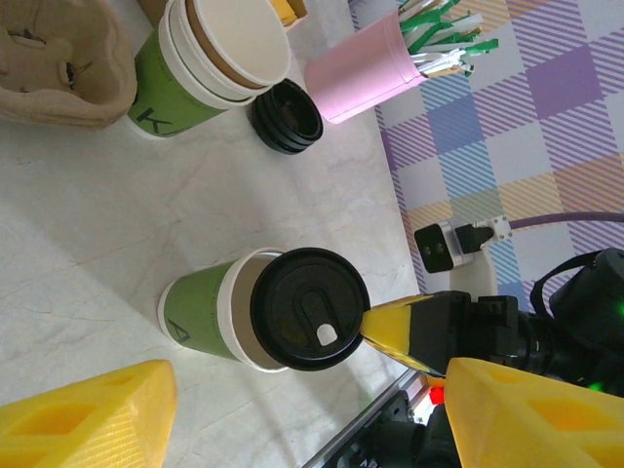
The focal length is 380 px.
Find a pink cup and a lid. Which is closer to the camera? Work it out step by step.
Pink cup: pixel (369, 68), depth ≈ 51.5 cm
Lid: pixel (310, 302), depth ≈ 26.9 cm
Compare the depths: 26.9 < 51.5
Closer: lid
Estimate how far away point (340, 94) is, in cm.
55.5
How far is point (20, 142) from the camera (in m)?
0.272
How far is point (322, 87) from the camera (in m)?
0.563
